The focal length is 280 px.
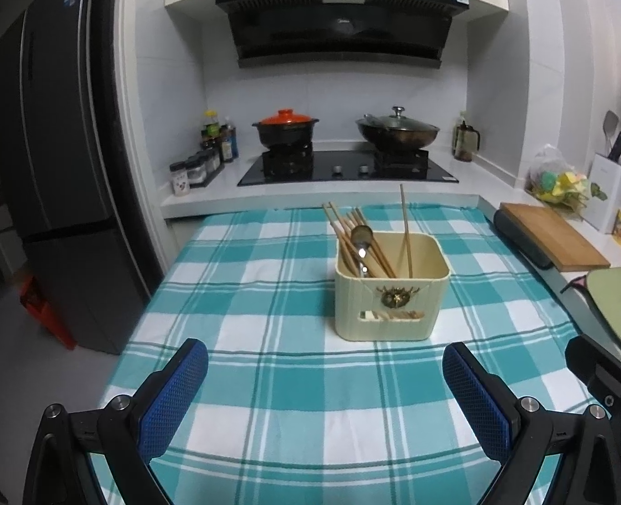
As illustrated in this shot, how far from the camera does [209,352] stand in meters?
0.406

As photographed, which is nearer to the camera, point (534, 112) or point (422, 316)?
point (422, 316)

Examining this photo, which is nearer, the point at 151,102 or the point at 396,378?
the point at 396,378

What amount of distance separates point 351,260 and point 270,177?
58.8 cm

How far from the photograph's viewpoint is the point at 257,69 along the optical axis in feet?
3.514

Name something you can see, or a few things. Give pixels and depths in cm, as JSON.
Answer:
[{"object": "tabletop", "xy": [281, 399], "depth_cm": 33.6}, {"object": "utensil holder", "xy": [392, 299], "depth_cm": 35.6}]

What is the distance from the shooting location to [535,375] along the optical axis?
0.301m

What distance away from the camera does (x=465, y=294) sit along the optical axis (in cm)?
47.5

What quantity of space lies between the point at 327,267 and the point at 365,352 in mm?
225

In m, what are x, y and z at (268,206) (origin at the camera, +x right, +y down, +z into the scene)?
(-0.123, -0.135, 0.816)

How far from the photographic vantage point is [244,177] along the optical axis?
3.056 ft

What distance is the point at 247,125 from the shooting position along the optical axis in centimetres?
121.9

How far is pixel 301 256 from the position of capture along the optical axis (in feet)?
2.028

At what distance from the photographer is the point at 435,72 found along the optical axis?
3.385 ft

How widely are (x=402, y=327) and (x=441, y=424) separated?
0.512 ft

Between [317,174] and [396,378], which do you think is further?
[317,174]

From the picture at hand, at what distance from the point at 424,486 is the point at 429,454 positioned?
0.044m

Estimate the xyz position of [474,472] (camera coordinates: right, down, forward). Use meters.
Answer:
(0.191, 0.259, 0.212)
